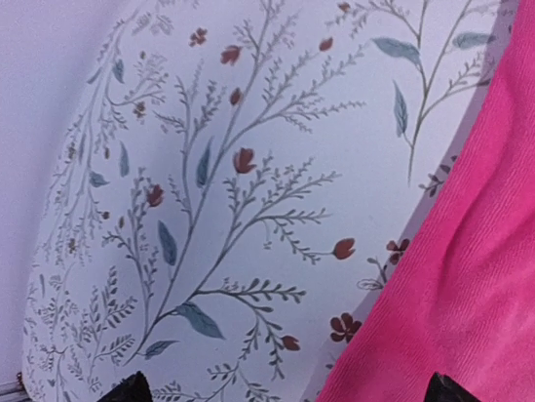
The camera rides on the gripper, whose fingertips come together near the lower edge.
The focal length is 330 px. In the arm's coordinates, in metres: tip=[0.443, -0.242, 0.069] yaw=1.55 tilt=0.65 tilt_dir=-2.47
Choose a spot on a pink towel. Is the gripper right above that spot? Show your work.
Pink towel: at (490, 301)
Where the gripper would land: (346, 344)
Offset right in the picture ≈ 0.065 m
Offset up in the picture ≈ 0.023 m
Picture right, in the arm's axes = (cos(yaw), sin(yaw)) = (cos(1.55), sin(1.55)) = (0.021, 1.000)
Picture up, in the arm's axes = (-sin(yaw), cos(yaw)) = (-1.000, 0.021)
Move = offset right × picture right + offset up × picture up = 0.065 × (0.021, 1.000) + 0.023 × (-1.000, 0.021) = (-0.022, 0.065) m
Goal = tip + move = (0.443, -0.242) + (-0.022, 0.065) = (0.421, -0.177) m
Length of the move = √((-0.022)² + 0.065²) = 0.069 m
Lined up (within 0.02 m)? 0.069 ≥ 0.02, so no
